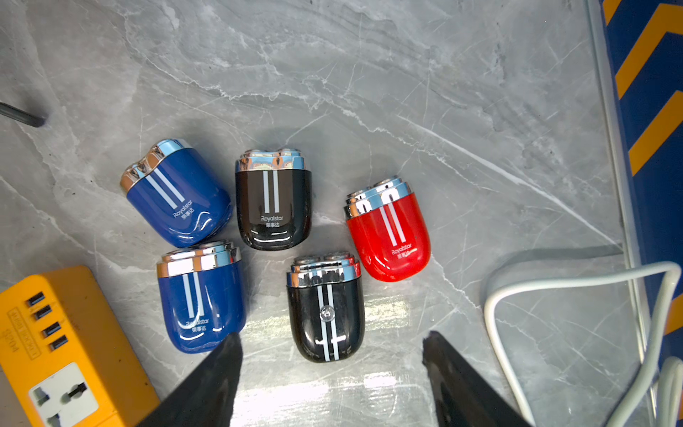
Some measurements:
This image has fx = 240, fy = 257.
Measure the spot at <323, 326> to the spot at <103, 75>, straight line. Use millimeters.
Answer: 261 mm.
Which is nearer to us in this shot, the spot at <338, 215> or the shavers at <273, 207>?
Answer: The shavers at <273, 207>.
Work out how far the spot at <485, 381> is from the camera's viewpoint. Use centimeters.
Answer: 6.9 cm.
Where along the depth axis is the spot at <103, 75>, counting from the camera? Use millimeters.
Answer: 200 mm.
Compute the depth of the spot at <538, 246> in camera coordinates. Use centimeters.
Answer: 21.2 cm.
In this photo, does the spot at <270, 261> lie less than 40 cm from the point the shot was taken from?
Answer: Yes.
